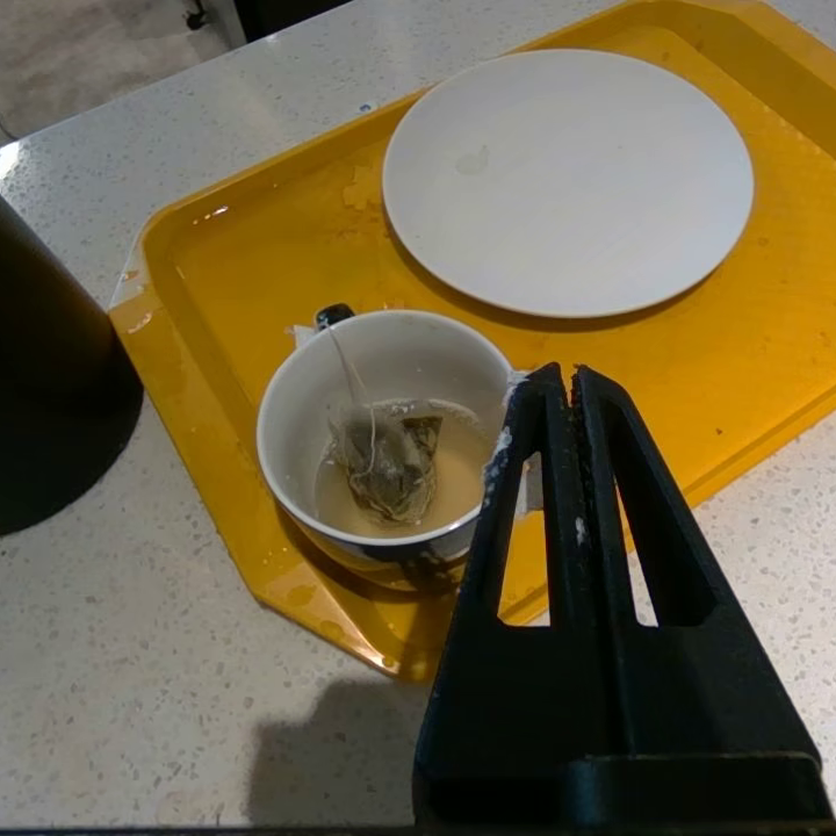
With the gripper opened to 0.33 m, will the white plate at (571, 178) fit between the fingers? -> Yep.
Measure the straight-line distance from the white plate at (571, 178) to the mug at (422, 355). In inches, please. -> About 7.7 in.
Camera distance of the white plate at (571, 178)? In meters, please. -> About 0.431 m.
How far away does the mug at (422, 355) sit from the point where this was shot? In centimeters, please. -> About 28.9 cm.
